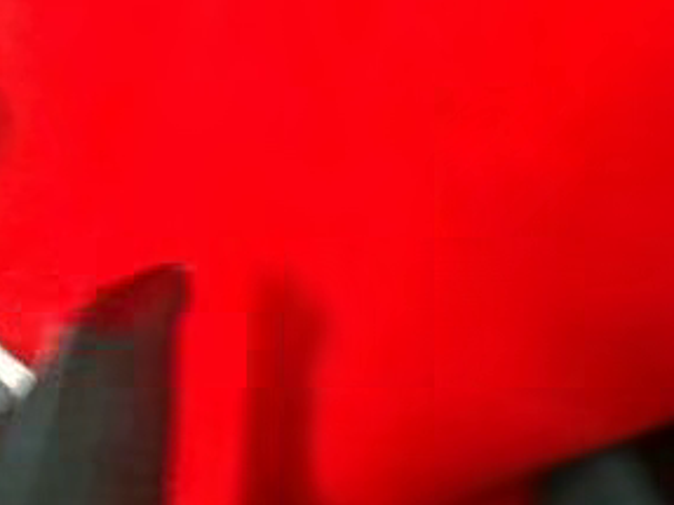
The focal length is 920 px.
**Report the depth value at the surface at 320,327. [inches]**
3.5 inches

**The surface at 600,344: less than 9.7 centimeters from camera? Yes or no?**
yes

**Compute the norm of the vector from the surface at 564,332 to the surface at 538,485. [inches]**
0.5 inches

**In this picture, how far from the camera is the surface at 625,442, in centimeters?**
7.2 centimeters

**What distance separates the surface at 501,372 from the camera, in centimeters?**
7.4 centimeters

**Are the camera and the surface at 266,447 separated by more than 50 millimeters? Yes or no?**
yes

